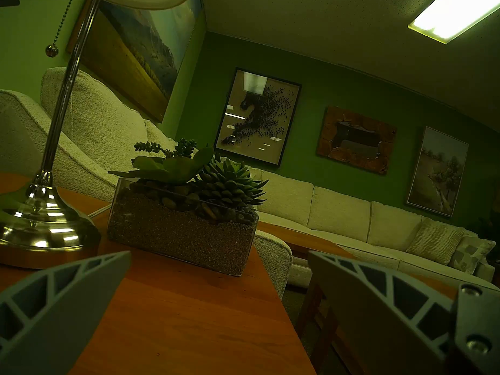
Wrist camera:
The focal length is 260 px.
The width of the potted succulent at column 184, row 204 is 7.8 inches.
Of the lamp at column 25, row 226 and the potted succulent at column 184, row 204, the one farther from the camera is the potted succulent.
